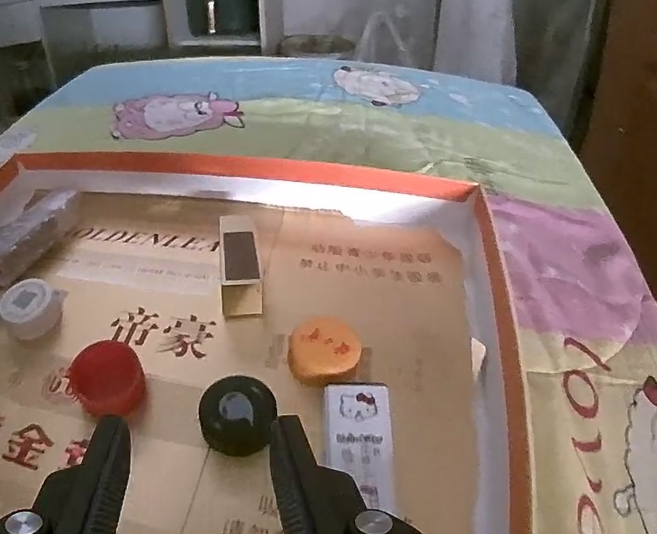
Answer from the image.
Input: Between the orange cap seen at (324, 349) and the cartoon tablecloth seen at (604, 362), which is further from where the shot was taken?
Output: the cartoon tablecloth
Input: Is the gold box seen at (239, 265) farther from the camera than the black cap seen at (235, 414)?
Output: yes
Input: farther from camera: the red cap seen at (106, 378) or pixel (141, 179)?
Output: pixel (141, 179)
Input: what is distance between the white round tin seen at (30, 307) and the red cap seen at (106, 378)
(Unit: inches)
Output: 2.3 in
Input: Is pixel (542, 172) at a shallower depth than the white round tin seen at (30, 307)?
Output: no
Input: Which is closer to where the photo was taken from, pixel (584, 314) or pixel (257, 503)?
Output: pixel (257, 503)
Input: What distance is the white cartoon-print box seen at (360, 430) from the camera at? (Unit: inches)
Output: 6.7 in
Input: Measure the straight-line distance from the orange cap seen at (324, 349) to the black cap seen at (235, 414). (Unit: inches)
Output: 1.7 in
